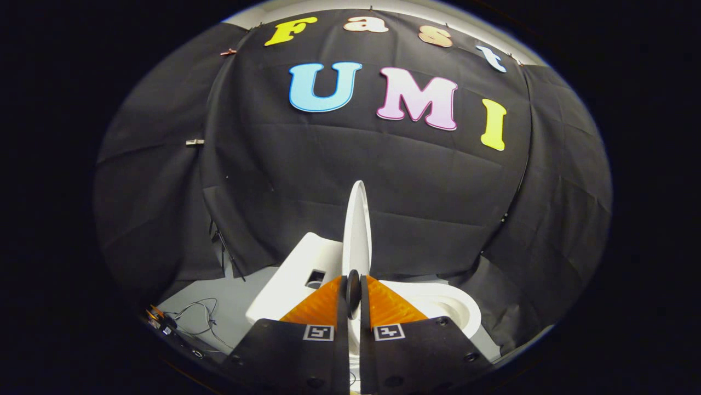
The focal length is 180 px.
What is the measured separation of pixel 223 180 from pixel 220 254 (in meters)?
0.61

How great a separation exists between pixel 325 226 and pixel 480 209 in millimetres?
880

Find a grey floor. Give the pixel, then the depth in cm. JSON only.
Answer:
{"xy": [235, 296], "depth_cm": 76.5}

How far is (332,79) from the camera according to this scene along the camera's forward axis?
2.058ft

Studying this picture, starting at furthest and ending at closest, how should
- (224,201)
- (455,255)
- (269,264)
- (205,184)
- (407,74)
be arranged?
(269,264)
(455,255)
(224,201)
(205,184)
(407,74)

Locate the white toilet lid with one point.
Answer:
(357, 230)

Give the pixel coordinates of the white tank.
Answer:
[293,280]

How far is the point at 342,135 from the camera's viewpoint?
0.74m

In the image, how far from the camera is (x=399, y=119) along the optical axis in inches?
27.16

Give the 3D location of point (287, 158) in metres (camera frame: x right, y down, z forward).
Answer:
(-0.331, -0.234, 0.798)

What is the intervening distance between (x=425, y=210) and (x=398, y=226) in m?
0.17

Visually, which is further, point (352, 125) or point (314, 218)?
point (314, 218)

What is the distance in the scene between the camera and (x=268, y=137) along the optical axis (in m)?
0.76

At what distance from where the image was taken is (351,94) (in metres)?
0.66

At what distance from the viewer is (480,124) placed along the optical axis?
0.64 metres

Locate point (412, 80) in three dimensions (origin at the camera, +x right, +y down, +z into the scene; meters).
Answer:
(0.264, -0.643, 0.601)

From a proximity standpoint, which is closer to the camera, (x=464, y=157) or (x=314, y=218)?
(x=464, y=157)

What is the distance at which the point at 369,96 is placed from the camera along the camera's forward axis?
2.160 ft

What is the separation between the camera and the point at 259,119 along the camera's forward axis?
0.71m

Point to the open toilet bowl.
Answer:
(446, 310)

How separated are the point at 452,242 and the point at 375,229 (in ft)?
1.61
